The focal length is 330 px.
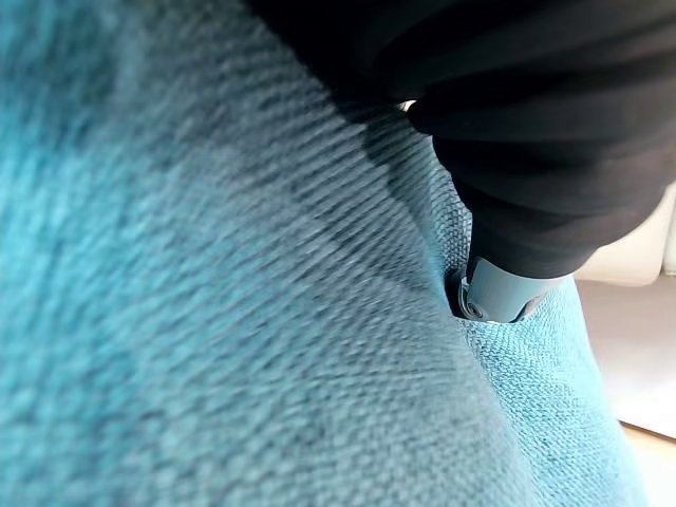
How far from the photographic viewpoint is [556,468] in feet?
0.341

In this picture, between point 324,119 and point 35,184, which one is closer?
point 35,184

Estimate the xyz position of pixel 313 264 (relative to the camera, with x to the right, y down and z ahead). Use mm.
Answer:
(-6, -2, 65)

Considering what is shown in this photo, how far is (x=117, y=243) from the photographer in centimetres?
4.3

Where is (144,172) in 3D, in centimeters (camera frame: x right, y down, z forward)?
(-2.7, -1.4, 4.5)

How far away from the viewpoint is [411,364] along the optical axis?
0.252ft

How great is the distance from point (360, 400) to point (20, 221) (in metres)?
0.060

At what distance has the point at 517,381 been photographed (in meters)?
0.109

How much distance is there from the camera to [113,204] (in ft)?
0.142

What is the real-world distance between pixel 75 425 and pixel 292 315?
3.3cm

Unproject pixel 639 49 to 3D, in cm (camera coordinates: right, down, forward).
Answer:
(3.6, -2.7, 3.9)

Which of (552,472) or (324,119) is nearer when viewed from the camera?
(324,119)

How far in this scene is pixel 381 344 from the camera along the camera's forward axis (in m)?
0.073

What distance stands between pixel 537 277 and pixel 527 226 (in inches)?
0.70

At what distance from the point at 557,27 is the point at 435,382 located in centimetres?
6.9

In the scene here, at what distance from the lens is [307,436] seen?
0.191 feet

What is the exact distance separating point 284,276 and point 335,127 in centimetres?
3.3

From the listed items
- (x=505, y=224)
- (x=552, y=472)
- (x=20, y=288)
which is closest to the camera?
(x=20, y=288)

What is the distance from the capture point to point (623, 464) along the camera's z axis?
12.2 centimetres

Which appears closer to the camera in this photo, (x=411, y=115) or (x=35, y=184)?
(x=35, y=184)

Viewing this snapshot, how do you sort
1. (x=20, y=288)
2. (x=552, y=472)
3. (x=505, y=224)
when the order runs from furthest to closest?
1. (x=552, y=472)
2. (x=505, y=224)
3. (x=20, y=288)

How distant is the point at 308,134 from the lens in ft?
0.212
